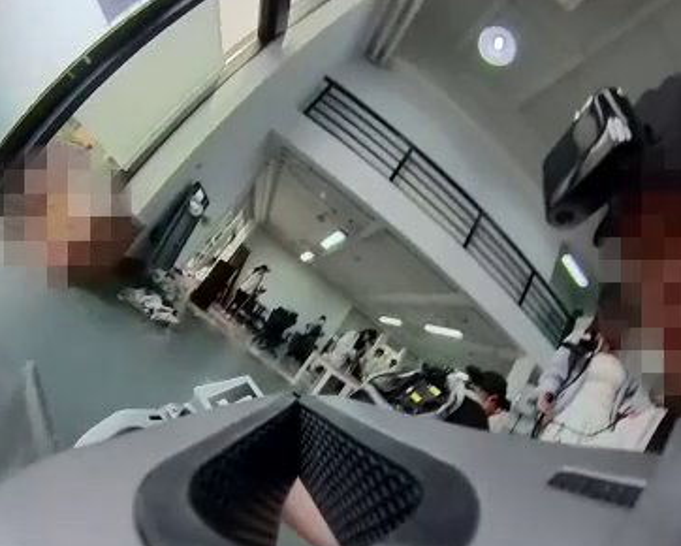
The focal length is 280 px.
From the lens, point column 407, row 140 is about 392 centimetres away.
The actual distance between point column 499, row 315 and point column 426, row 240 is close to 174 centimetres.
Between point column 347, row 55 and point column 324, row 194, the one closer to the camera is point column 347, row 55.
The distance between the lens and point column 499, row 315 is 418 centimetres.
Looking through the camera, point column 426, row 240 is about 378 centimetres away.
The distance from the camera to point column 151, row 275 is 214 centimetres.
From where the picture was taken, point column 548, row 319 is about 475 centimetres away.
